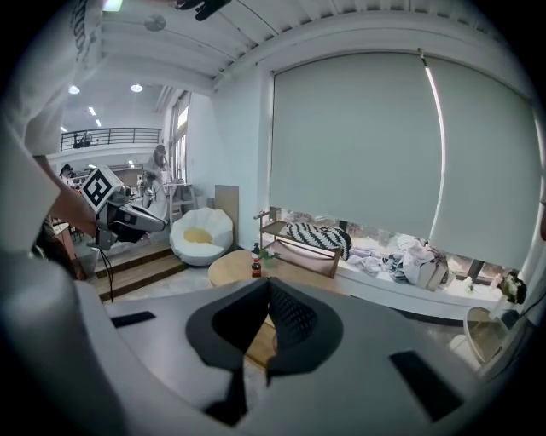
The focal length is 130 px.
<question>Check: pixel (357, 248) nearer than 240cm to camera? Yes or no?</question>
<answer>Yes</answer>
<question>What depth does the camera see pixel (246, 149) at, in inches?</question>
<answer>57.3</answer>
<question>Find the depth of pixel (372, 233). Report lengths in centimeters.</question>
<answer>122.2</answer>
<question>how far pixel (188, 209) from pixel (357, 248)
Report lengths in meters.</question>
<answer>2.689</answer>
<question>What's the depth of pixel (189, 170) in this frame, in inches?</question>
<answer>103.3</answer>
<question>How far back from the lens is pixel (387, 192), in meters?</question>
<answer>0.866</answer>
